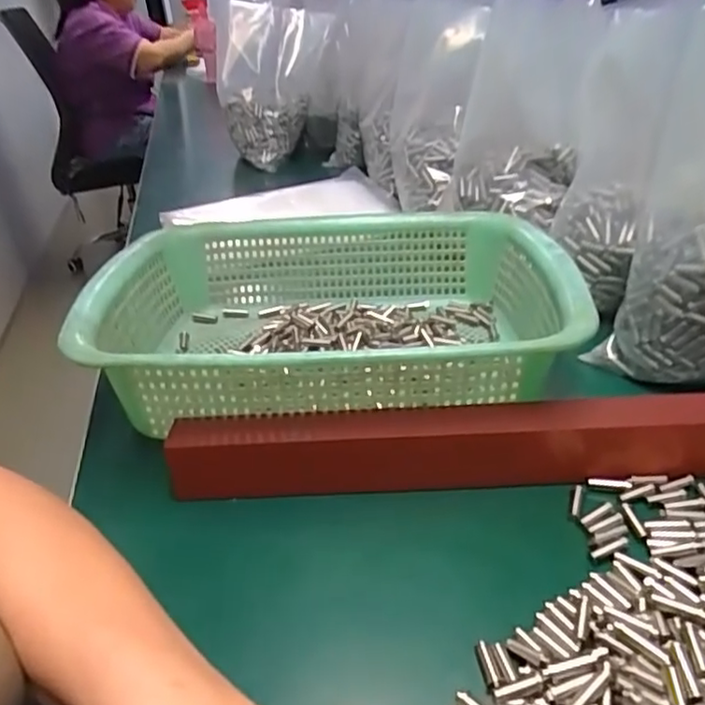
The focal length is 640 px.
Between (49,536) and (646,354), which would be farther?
(646,354)

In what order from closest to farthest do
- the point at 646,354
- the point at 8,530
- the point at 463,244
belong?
the point at 8,530
the point at 646,354
the point at 463,244

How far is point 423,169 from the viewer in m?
0.656

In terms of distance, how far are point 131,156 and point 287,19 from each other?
54.24 inches

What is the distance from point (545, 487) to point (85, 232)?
2263mm

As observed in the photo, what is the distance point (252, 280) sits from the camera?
1.688ft

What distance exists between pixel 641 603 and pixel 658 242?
0.727 feet

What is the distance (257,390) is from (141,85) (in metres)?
1.838

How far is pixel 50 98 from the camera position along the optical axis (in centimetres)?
188.2

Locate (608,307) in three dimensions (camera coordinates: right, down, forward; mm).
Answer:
(193, -34, 481)

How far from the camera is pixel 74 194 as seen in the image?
6.763 ft

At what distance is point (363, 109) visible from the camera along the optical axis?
79.7cm

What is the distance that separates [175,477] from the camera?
1.104 ft

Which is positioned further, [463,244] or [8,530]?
[463,244]

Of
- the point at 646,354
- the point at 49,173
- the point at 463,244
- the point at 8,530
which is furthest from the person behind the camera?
the point at 49,173

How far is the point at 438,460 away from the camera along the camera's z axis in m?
0.333

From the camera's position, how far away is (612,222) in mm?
456

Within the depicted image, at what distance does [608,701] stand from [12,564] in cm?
22.6

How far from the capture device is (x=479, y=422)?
332 millimetres

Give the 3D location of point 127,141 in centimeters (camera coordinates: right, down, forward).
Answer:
(-71.2, -66.7, 201.4)

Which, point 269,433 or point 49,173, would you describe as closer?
point 269,433

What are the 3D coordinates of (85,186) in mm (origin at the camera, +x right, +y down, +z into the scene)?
(-866, -539, 2065)

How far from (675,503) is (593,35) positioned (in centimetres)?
34.7
